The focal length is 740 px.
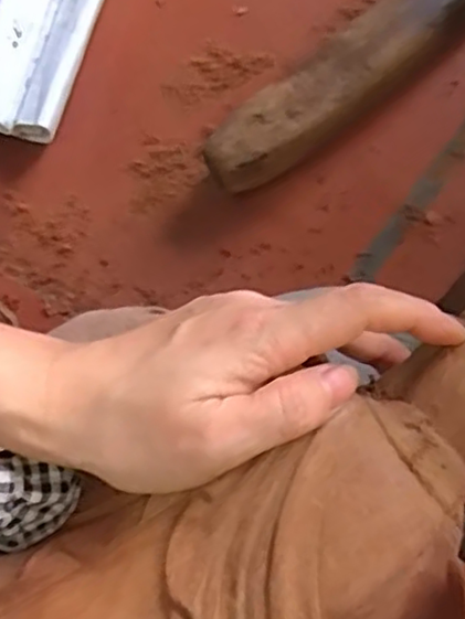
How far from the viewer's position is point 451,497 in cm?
27.1

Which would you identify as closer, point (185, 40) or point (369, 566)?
point (369, 566)

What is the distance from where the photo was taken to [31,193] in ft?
1.714

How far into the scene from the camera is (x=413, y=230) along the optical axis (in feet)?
1.642

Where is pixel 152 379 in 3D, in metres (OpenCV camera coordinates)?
(-0.027, 0.024, 0.259)

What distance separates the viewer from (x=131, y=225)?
51.6cm

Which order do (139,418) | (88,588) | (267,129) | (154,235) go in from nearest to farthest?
(139,418), (88,588), (267,129), (154,235)

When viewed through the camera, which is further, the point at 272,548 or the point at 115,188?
the point at 115,188

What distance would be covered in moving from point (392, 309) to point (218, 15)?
1.172 ft

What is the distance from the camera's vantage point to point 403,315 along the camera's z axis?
0.265 metres

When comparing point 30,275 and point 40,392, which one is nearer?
point 40,392

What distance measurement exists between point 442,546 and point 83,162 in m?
0.367

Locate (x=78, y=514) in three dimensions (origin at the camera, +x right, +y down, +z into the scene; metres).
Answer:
(-0.058, 0.078, 0.292)

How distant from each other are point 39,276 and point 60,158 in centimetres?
8.5

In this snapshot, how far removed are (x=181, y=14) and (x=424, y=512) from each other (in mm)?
418

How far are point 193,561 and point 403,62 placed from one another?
1.154 feet

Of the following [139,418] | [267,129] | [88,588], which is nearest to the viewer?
[139,418]

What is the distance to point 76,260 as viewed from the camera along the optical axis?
51.4cm

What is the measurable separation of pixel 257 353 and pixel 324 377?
2.7 cm

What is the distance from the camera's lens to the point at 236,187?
0.484 metres

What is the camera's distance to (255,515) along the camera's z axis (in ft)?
0.874

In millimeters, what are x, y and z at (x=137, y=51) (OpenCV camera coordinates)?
(-68, -187, 538)

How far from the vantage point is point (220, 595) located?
0.264 meters
